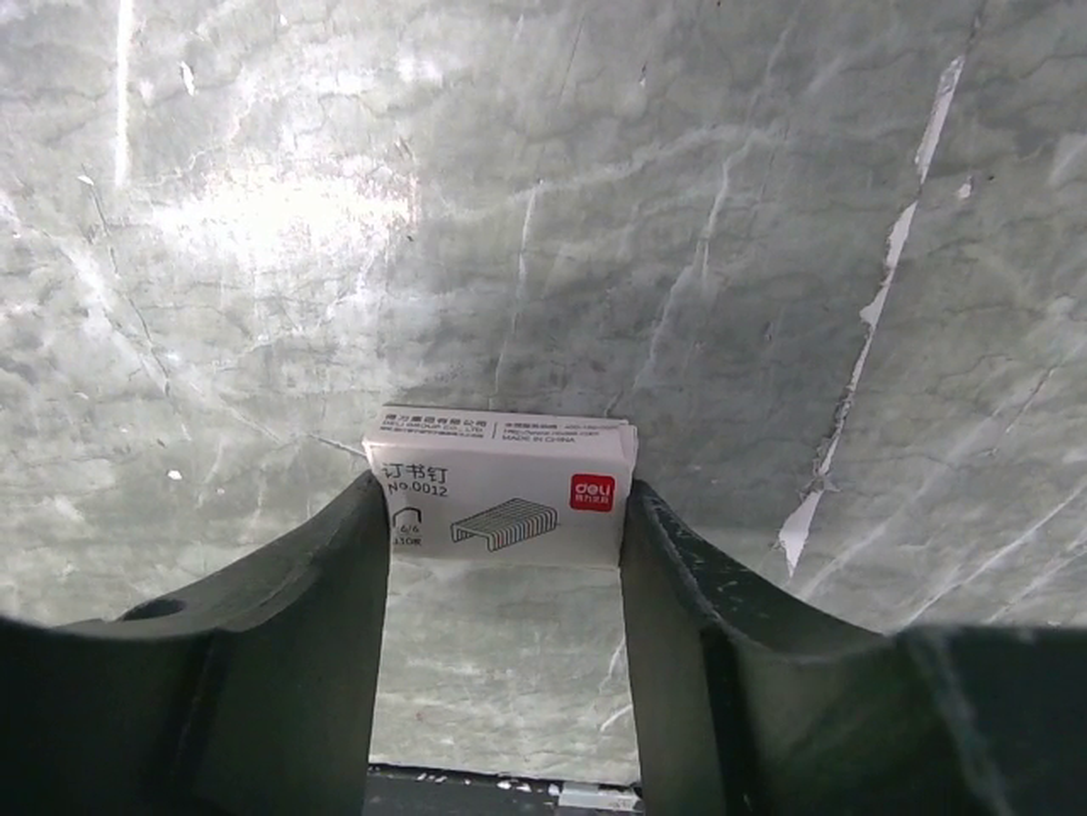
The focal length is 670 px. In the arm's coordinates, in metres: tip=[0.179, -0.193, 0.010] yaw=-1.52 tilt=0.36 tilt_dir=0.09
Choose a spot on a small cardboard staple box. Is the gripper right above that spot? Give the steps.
Small cardboard staple box: pixel (522, 488)
Spot straight below the gripper: (514, 491)
Error right in the image ≈ 0.003 m
Error up in the image ≈ 0.010 m
Image right, in the arm's axes = (cos(yaw), sin(yaw)) = (cos(-1.52), sin(-1.52)) = (0.051, -0.999)
Image up, in the arm's axes = (-sin(yaw), cos(yaw)) = (0.999, 0.051)
Move = error right * image right + error up * image up = 0.003 * (0.051, -0.999) + 0.010 * (0.999, 0.051) = (0.010, -0.002) m
Target = tip + move = (0.179, -0.193) + (0.010, -0.002) = (0.189, -0.195) m
Length of the move = sqrt(0.010^2 + (-0.002)^2) = 0.010 m
Lined up (within 0.02 m)? 0.010 < 0.02, so yes
